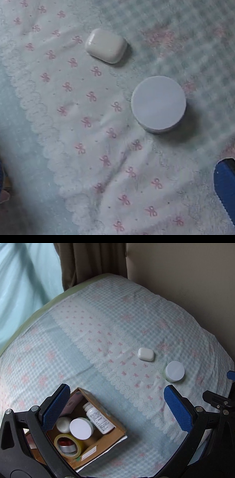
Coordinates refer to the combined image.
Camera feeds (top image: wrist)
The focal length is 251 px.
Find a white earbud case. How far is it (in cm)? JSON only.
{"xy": [106, 46], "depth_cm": 35.7}
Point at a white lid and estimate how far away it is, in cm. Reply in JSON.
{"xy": [159, 104], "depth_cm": 30.2}
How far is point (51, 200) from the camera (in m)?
0.325
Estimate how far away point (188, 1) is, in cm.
36.8
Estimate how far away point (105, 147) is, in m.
0.335
